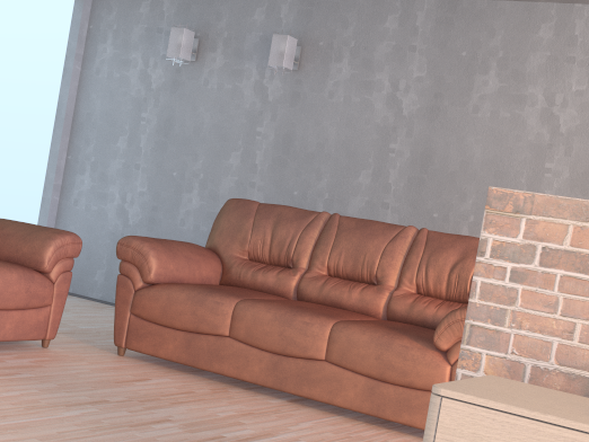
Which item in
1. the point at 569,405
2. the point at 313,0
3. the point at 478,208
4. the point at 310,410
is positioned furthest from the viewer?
the point at 313,0

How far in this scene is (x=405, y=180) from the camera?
6544 millimetres

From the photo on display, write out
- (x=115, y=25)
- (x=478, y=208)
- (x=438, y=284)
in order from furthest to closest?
(x=115, y=25), (x=478, y=208), (x=438, y=284)

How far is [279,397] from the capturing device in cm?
498

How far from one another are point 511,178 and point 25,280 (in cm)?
299

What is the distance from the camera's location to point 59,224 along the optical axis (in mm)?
7986

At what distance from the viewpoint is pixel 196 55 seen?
7.46 metres

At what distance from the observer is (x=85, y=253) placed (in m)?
7.84

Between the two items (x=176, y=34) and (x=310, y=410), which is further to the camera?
(x=176, y=34)

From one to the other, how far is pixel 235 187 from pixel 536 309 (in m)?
4.94

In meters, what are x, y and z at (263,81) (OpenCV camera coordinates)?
(-0.22, -0.99, 7.15)

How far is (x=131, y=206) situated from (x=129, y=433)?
407cm

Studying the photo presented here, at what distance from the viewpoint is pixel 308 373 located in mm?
4810

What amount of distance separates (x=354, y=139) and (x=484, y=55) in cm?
102

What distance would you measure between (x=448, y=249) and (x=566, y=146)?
4.11 ft

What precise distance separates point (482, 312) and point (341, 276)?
315cm

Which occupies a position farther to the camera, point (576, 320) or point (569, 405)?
point (576, 320)

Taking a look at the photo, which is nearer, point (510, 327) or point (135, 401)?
point (510, 327)

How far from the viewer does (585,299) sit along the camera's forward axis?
2318 millimetres

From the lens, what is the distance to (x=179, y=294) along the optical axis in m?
5.21

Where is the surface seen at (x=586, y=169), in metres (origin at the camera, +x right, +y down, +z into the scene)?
(1.74, -0.31, 5.97)

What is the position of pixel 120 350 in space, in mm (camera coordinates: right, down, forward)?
(-943, 699, 5409)

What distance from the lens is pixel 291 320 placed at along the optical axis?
487cm
